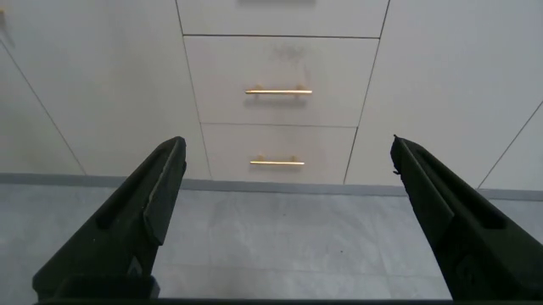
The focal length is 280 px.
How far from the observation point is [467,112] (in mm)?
665

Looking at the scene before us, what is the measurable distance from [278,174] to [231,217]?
8.16 inches

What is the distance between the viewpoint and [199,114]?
2.274ft

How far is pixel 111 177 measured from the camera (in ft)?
3.164

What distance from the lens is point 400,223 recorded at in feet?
2.769

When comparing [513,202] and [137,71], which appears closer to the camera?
[137,71]

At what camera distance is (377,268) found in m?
0.746

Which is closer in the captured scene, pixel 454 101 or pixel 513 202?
pixel 454 101

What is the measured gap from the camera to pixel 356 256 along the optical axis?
77.0 centimetres

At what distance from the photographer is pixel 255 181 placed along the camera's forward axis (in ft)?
2.952

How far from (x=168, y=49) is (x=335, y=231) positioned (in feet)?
2.152

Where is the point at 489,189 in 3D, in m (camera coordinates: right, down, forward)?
(0.697, 0.114, 0.872)

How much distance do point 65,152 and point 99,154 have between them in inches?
4.06

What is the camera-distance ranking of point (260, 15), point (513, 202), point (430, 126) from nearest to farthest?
point (260, 15), point (430, 126), point (513, 202)

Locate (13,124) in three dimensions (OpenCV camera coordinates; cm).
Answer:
(-70.3, -8.1, 75.6)

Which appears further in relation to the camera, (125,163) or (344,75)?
(125,163)

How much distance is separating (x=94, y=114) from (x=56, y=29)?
0.216m

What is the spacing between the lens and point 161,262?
2.568 ft

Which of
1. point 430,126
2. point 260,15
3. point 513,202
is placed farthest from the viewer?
point 513,202

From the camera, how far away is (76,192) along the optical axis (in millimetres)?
1001

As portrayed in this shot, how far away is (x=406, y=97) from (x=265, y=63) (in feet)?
1.099

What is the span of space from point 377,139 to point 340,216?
277 mm

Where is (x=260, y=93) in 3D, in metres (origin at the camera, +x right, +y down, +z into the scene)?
(-0.023, -0.133, 0.619)
